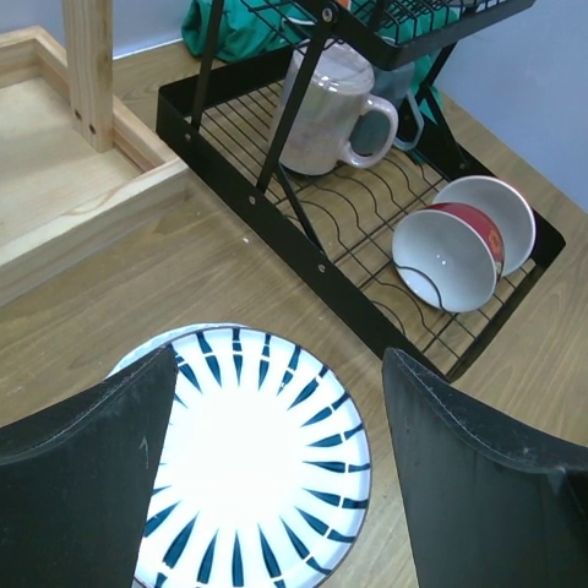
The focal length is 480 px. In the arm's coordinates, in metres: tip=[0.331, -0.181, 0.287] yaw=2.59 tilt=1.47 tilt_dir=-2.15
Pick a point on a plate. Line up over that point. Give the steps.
Plate: pixel (263, 483)
Where the gripper would land: (199, 501)
Error right in the image ≈ 0.046 m
Error up in the image ≈ 0.015 m
Image right, in the arm's axes = (cos(yaw), sin(yaw)) = (cos(2.59), sin(2.59)) = (-0.852, 0.524)
Image up, in the arm's axes = (-sin(yaw), cos(yaw)) = (-0.524, -0.852)
Move = error right * image right + error up * image up = 0.046 * (-0.852, 0.524) + 0.015 * (-0.524, -0.852) = (-0.047, 0.011) m
Target = tip + move = (0.331, -0.181) + (-0.047, 0.011) = (0.284, -0.170) m
Length of the move = sqrt((-0.047)^2 + 0.011^2) = 0.048 m
Lined up already (within 0.02 m)? 0.048 >= 0.02, so no
